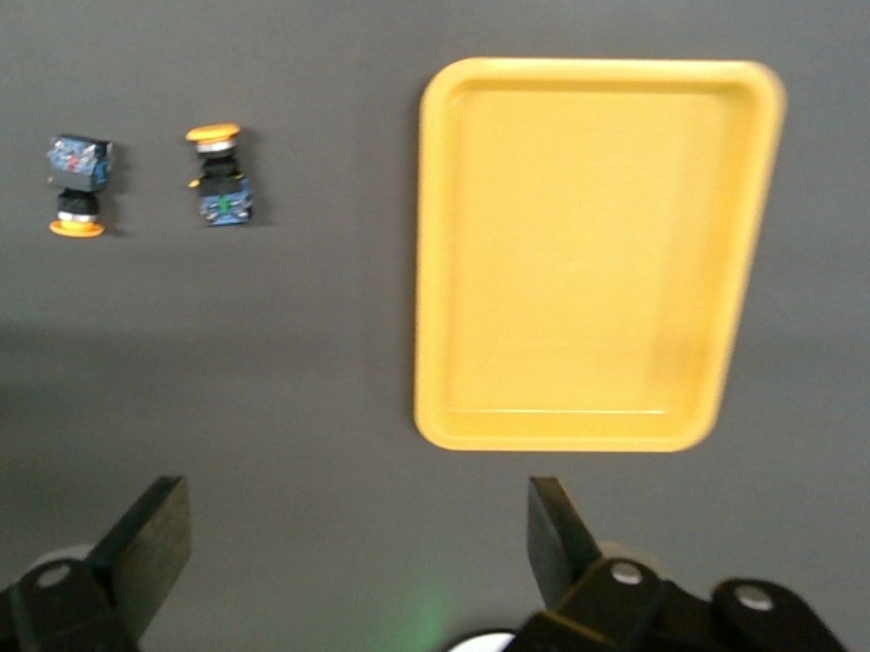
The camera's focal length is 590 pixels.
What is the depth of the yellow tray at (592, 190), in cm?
50.5
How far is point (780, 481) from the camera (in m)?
0.575
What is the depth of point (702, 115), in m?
0.462
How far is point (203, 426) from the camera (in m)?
0.571
